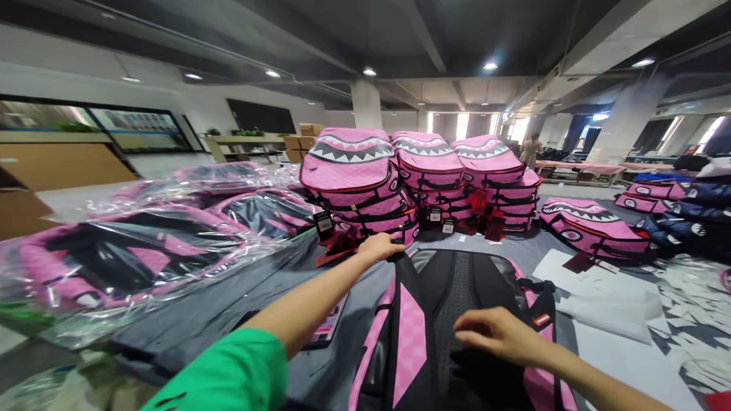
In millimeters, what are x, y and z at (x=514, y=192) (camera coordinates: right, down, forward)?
(671, -86, 709)

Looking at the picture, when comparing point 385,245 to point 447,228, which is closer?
point 385,245

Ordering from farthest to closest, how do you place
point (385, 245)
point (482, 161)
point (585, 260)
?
point (482, 161) > point (585, 260) > point (385, 245)

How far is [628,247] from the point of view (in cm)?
42.0

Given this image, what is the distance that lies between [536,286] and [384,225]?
53.8 centimetres

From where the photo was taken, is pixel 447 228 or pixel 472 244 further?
pixel 447 228

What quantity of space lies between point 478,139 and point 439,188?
20.36 inches

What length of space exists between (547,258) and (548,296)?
1.196 feet

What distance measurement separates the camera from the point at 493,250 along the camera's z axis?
65.2 centimetres

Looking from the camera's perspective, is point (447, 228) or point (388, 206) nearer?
point (388, 206)

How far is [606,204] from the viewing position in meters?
0.937

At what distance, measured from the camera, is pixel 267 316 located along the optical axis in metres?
0.254

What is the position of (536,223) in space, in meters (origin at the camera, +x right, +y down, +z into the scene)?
(0.896, 0.130, 0.781)

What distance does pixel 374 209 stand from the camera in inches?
28.85

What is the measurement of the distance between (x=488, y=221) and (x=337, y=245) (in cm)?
68.7

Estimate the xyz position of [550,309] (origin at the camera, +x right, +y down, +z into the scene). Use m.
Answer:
(0.371, 0.295, 0.285)

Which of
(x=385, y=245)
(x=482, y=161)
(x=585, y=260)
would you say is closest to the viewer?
(x=385, y=245)

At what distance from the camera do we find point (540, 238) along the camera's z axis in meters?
0.682

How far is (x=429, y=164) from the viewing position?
2.465 ft

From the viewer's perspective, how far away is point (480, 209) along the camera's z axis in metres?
0.806

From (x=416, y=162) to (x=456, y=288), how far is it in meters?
0.628

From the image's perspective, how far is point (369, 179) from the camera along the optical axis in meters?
0.716

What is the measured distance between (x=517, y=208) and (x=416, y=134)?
722mm
